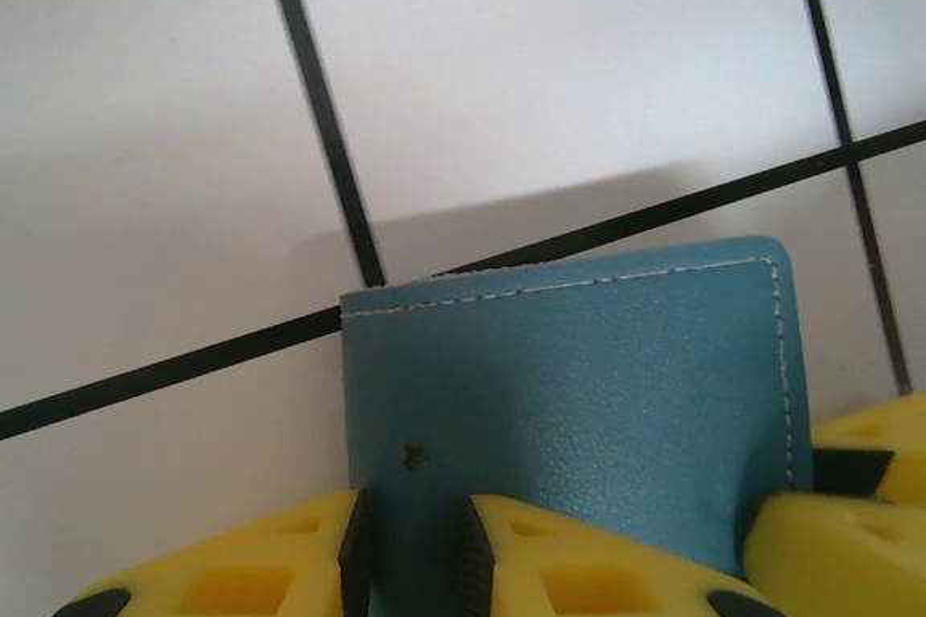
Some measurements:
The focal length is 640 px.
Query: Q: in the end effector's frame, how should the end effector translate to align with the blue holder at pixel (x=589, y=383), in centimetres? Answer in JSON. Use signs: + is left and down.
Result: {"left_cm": -2.5, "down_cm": -1.9}
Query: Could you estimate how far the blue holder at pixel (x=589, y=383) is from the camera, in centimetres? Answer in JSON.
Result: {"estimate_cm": 9.3}
